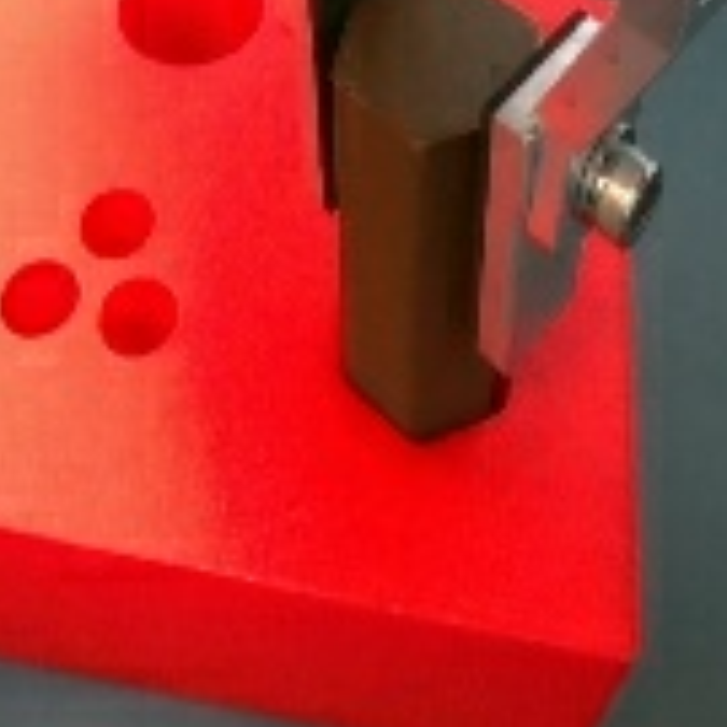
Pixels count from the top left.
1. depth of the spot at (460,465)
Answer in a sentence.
In camera coordinates, the spot at (460,465) has a depth of 0.162 m.
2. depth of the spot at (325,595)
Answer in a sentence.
In camera coordinates, the spot at (325,595) has a depth of 0.150 m.
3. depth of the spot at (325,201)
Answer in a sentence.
In camera coordinates, the spot at (325,201) has a depth of 0.154 m.
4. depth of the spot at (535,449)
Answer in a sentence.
In camera coordinates, the spot at (535,449) has a depth of 0.165 m.
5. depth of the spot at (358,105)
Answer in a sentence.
In camera coordinates, the spot at (358,105) has a depth of 0.128 m.
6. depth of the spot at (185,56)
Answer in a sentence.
In camera coordinates, the spot at (185,56) has a depth of 0.245 m.
